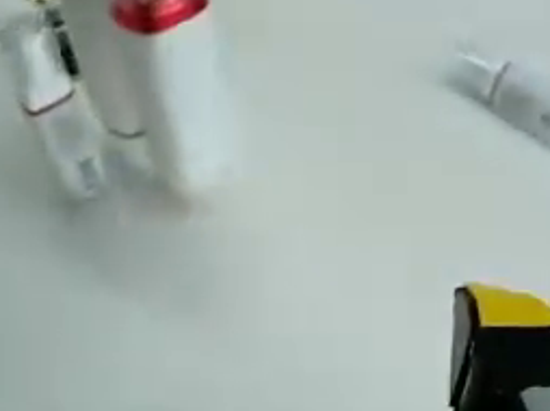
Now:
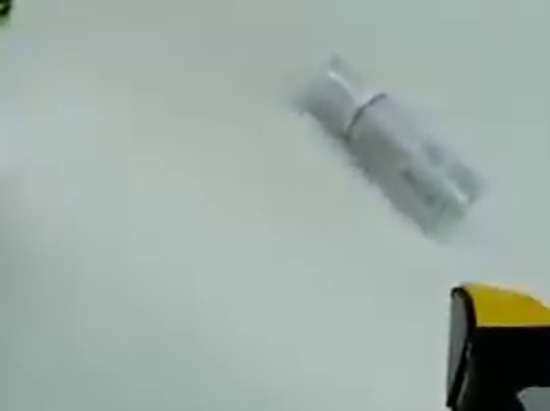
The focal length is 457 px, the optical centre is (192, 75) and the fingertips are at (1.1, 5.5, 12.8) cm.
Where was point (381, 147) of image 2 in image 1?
[519, 102]
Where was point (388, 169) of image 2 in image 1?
[529, 118]
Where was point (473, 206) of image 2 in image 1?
out of view
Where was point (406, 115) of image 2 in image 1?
[531, 74]
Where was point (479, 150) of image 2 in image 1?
out of view
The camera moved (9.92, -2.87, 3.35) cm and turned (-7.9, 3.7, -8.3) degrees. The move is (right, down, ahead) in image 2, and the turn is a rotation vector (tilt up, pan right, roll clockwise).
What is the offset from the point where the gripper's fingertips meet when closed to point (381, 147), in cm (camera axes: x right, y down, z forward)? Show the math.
In image 1: (519, 102)
Lens distortion: too large to triangulate
Estimated depth ≈ 23.8 cm
Right of the camera ≈ 10.5 cm
Down from the camera ≈ 4.0 cm
Offset = (right, down, depth) − fingertips = (10.5, 4.0, 23.8) − (1.1, 5.5, 12.8) = (9.4, -1.5, 11.0) cm
Would closing now pinch that exact spot? no
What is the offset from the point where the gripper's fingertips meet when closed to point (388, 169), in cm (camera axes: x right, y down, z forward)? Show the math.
In image 1: (529, 118)
Lens distortion: too large to triangulate
Estimated depth ≈ 23.6 cm
Right of the camera ≈ 11.0 cm
Down from the camera ≈ 5.3 cm
Offset = (right, down, depth) − fingertips = (11.0, 5.3, 23.6) − (1.1, 5.5, 12.8) = (9.9, -0.2, 10.8) cm
Would closing now pinch that exact spot? no
